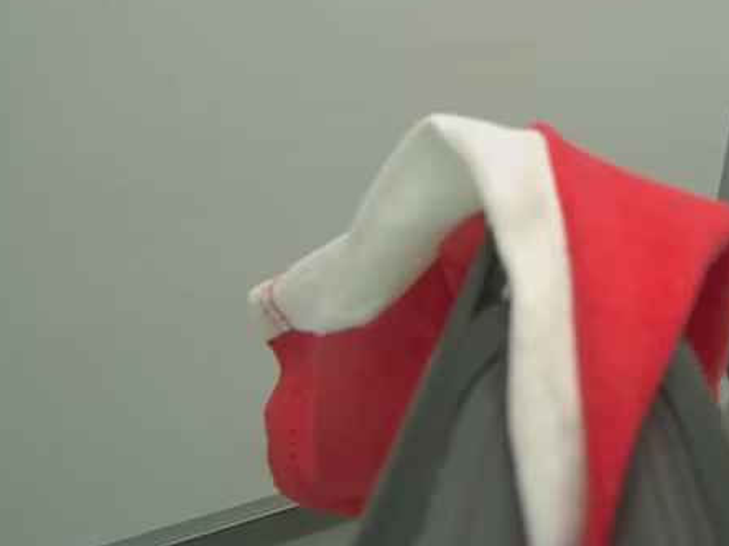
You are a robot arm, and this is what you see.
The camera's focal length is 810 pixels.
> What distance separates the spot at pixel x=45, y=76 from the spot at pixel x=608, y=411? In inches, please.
20.1 in
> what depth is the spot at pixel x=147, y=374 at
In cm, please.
64.7 cm
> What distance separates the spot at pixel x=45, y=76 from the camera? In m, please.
0.518 m
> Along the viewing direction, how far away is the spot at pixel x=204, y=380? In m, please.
0.667 m
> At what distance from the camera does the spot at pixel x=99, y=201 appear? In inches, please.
22.4 in
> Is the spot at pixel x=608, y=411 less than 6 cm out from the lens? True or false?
false
